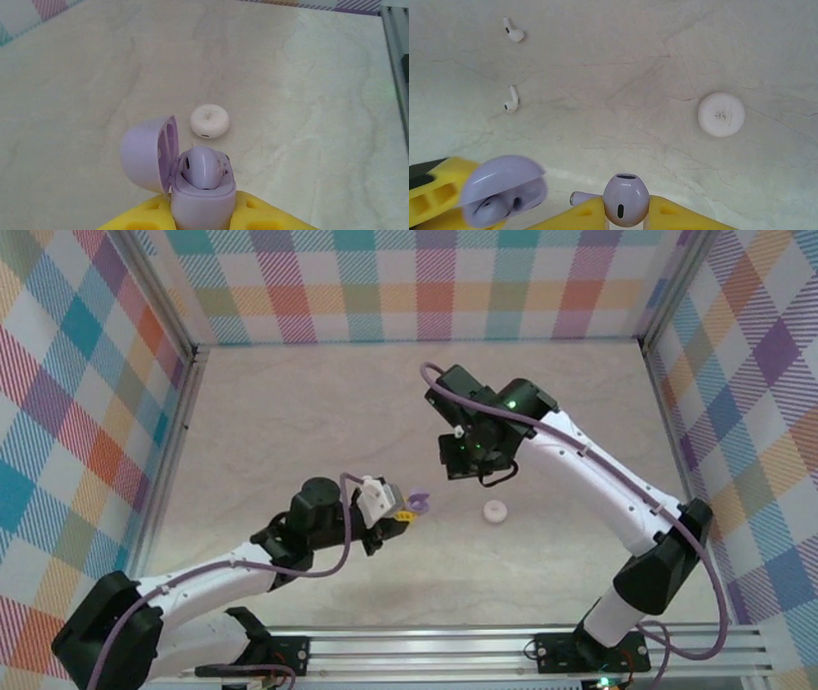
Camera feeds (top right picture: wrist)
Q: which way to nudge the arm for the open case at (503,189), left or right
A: Left
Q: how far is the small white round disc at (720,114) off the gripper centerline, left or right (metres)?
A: 0.102m to the right
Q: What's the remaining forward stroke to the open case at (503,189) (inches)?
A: Approximately 1.8in
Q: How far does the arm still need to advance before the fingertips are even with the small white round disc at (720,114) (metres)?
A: Approximately 0.183m
